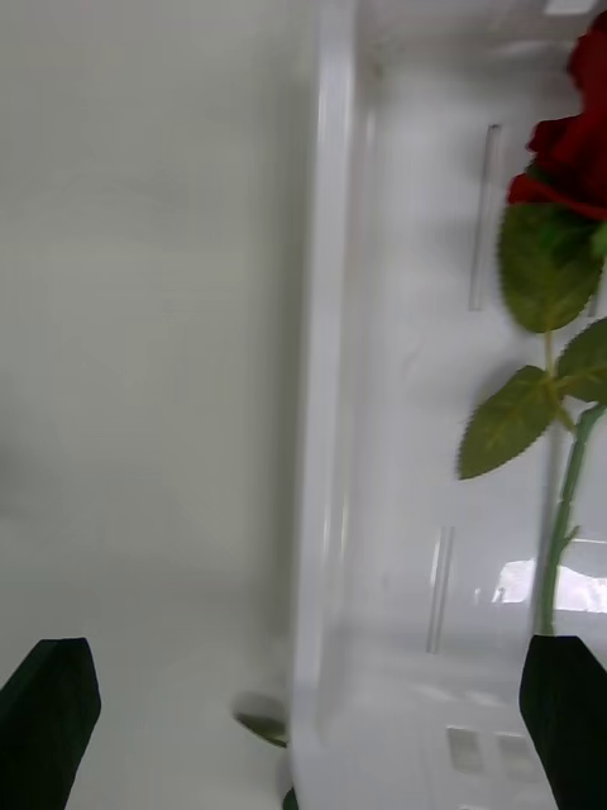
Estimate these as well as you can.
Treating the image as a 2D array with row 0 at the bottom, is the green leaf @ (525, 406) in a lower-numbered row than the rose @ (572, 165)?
yes
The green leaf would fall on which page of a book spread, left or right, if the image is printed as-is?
right
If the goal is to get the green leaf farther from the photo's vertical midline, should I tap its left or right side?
left
